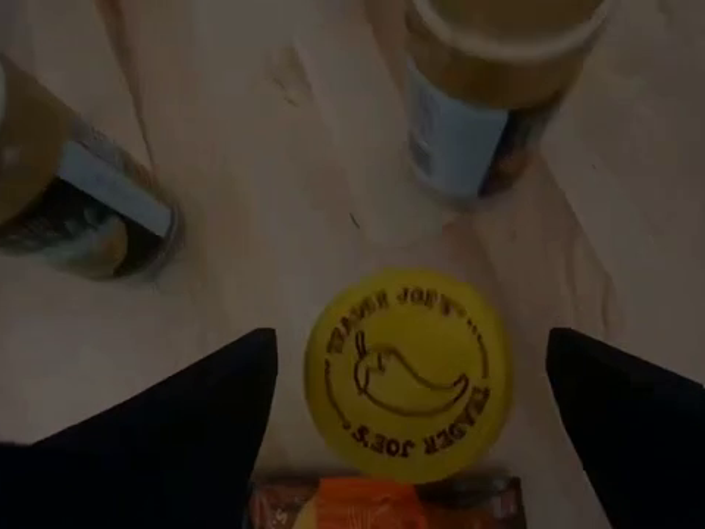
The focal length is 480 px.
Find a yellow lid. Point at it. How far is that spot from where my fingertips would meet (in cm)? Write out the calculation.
Where the fingertips would meet: pixel (419, 352), depth ~ 11.0 cm
Yellow lid: pixel (409, 381), depth ~ 10.9 cm
Ahead = object depth - fingertip depth = 10.9 - 11.0 = -0.1 cm
Right of the fingertips ~ -0.2 cm
Down from the fingertips ~ 0.7 cm
Distance = sqrt(ahead**2 + right**2 + down**2) = sqrt((-0.1)**2 + (-0.2)**2 + 0.7**2) = 0.7 cm
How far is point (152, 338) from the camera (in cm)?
22.7
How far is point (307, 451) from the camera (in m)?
0.209
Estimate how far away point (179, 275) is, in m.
0.234
